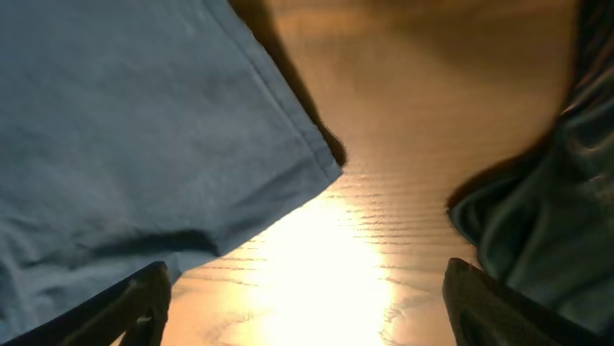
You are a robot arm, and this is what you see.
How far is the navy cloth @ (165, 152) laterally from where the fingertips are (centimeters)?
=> Left by 10.5 cm.
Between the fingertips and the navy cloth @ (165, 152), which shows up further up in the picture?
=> The navy cloth @ (165, 152).
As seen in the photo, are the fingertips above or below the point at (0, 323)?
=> Above.
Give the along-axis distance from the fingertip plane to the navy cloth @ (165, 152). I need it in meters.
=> Around 0.146 m.
